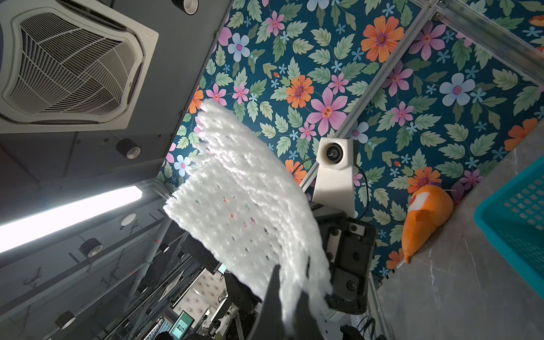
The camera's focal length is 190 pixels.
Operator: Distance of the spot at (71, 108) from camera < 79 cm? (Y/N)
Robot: N
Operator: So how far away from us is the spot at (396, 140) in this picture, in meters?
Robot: around 0.625 m
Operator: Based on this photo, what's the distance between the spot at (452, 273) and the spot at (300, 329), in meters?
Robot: around 0.597 m
